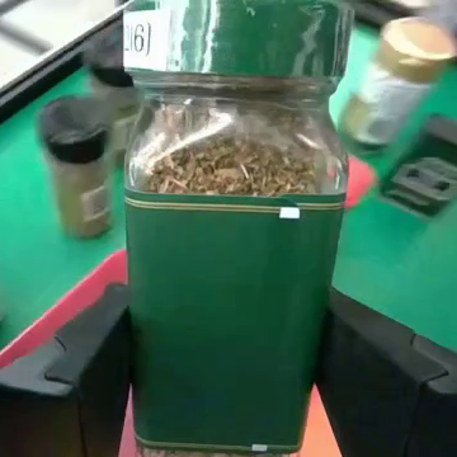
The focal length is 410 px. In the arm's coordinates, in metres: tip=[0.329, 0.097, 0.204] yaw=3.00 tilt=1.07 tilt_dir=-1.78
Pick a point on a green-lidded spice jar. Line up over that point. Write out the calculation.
Green-lidded spice jar: pixel (235, 178)
Going straight down, the gripper lands at: (217, 303)
Offset right in the picture ≈ -0.006 m (measured parallel to the ground, though from here the point appears right of the landing spot)
Offset up in the picture ≈ -0.001 m
Picture right, in the arm's axes = (cos(yaw), sin(yaw)) = (cos(3.00), sin(3.00)) = (-0.990, 0.141)
Picture up, in the arm's axes = (-sin(yaw), cos(yaw)) = (-0.141, -0.990)
Move = offset right * picture right + offset up * picture up = -0.006 * (-0.990, 0.141) + (-0.001) * (-0.141, -0.990) = (0.006, 0.000) m
Target = tip + move = (0.329, 0.097) + (0.006, 0.000) = (0.335, 0.097) m
Distance to move = sqrt(0.006^2 + 0.000^2) = 0.006 m
Lined up before moving (within 0.02 m)? 0.006 < 0.02, so yes
